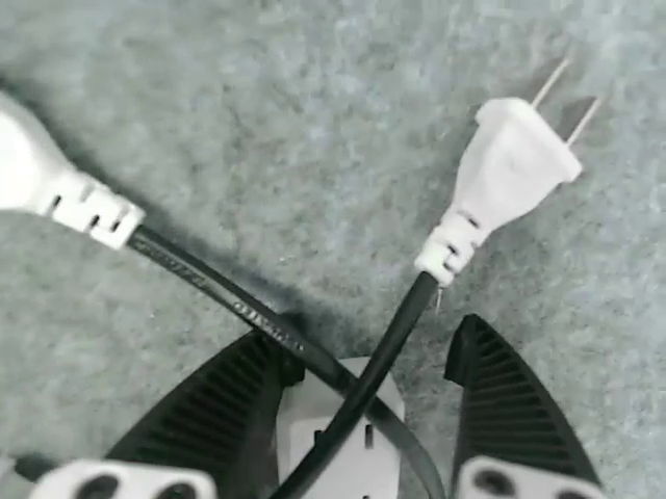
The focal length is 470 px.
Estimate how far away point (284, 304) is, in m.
0.115
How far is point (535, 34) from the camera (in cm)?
10.4
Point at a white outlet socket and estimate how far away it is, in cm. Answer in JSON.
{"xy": [364, 470], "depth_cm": 11.6}
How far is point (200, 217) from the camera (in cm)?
10.3
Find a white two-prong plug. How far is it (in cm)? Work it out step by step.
Pixel: (509, 160)
Edge pixels: (471, 139), (530, 210)
Size in the image = √((530 - 471)² + (210 - 139)²) = 92 px
Actual size ≈ 2.1 cm
Depth = focal length × actual size / size in the image = 470 × 2.1 / 92 = 10.7 cm
